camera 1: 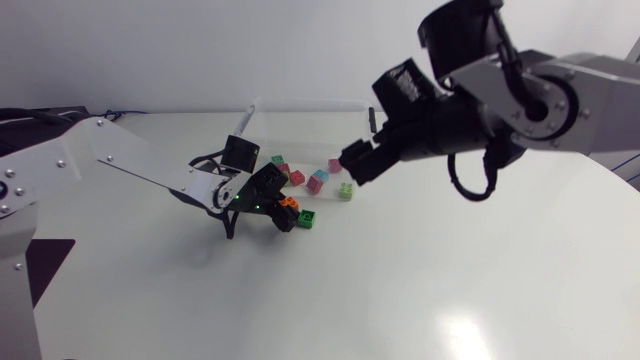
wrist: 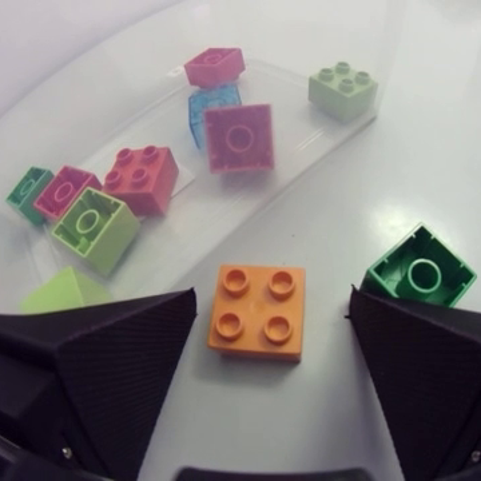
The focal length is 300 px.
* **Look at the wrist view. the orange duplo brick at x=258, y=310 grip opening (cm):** 3
